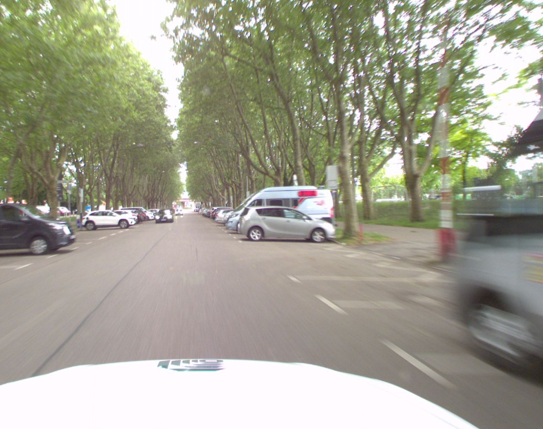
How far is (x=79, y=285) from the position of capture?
761 centimetres

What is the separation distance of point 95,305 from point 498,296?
5.17m

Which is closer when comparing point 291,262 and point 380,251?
point 291,262

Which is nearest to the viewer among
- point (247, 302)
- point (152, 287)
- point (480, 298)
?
point (480, 298)

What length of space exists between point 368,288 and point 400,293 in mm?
550

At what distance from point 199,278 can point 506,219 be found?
5.92 metres

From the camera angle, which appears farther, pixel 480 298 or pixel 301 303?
pixel 301 303

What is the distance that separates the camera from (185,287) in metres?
7.65

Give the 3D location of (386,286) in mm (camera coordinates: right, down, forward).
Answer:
(2145, 1399, 8705)

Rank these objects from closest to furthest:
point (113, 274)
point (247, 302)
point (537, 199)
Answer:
point (537, 199) < point (247, 302) < point (113, 274)

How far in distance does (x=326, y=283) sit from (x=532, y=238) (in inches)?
194

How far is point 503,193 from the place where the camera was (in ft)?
14.6

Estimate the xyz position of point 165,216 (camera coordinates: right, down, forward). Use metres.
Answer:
(-11.56, 0.23, 41.68)

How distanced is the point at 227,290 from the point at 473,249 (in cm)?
417

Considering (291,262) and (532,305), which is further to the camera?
(291,262)

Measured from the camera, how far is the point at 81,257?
12376mm

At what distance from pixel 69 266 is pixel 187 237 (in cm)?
906

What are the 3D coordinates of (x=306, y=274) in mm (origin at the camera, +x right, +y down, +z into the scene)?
(685, 1347, 9590)

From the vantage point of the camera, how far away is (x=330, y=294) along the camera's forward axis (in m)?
7.50

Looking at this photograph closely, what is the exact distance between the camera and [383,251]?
617 inches

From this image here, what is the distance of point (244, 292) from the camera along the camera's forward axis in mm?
7379

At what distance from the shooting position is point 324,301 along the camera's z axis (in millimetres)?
6908

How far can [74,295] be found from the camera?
679 cm
